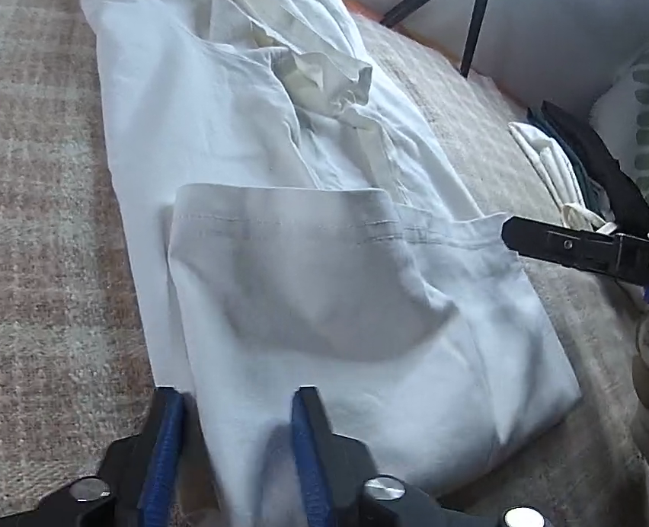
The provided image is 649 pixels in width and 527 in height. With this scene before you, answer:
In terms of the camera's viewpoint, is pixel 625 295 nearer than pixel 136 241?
No

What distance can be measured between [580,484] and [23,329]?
0.273m

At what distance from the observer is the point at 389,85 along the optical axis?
34.3cm

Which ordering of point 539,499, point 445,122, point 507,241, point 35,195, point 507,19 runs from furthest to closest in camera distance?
1. point 507,19
2. point 445,122
3. point 507,241
4. point 539,499
5. point 35,195

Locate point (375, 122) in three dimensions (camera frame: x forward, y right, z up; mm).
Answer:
(254, 30, 78)

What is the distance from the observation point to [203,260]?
0.136m

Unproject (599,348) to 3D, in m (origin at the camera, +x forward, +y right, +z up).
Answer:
(0.323, 0.220, -0.063)

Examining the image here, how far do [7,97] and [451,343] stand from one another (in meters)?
0.202

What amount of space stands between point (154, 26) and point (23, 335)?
0.177m

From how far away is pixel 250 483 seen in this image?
105 millimetres

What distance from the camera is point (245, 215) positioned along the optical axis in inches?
5.67

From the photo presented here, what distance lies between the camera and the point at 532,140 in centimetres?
50.5

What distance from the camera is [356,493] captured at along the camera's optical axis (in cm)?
7.8

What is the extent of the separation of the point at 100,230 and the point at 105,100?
65mm

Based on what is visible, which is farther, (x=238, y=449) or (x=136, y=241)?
(x=136, y=241)

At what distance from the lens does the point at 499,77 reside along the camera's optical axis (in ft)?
2.414

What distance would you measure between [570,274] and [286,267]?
31.1cm

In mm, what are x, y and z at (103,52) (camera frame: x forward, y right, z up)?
(184, -97, 99)

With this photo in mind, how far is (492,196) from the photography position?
353mm

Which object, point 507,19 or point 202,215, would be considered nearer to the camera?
point 202,215

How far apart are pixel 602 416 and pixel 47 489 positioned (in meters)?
0.321

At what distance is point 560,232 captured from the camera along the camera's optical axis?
0.236 meters

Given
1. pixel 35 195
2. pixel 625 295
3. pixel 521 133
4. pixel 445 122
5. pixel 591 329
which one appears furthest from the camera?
pixel 521 133
